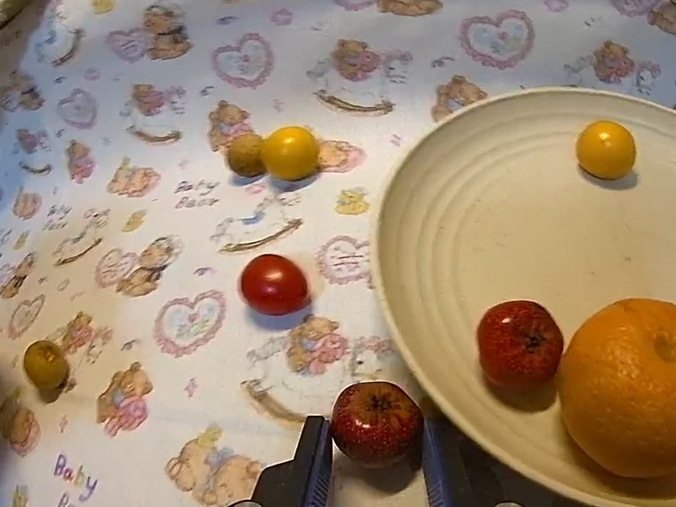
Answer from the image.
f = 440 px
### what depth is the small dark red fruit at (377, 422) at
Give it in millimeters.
It's about 117 mm away.

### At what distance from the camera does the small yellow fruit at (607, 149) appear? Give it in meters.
Looks like 0.164 m.

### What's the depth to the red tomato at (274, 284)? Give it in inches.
Close to 6.2 in.

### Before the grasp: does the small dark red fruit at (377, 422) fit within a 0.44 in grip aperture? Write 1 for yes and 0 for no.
0

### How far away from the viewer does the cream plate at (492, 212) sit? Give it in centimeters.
Looks like 17.5 cm.

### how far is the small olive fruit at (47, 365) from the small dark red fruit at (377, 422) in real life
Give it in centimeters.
They're about 15.5 cm apart.

